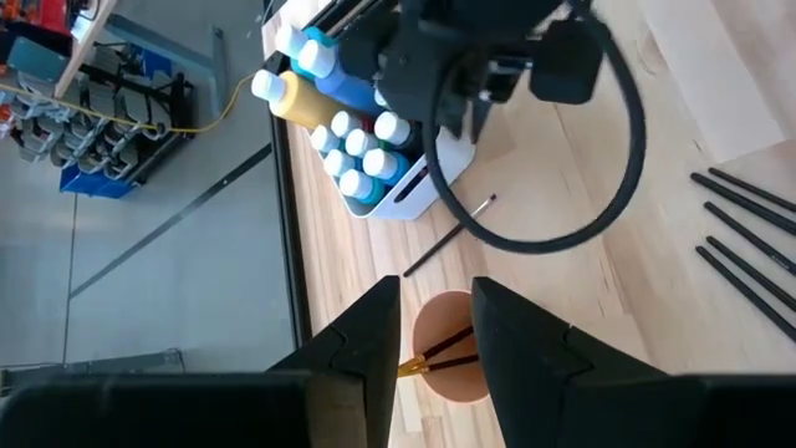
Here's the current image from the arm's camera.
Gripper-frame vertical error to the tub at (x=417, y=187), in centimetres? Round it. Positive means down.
5
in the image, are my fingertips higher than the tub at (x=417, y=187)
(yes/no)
No
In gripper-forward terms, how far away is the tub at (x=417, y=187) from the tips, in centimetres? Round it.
30
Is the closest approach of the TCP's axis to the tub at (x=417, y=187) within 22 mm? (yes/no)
No
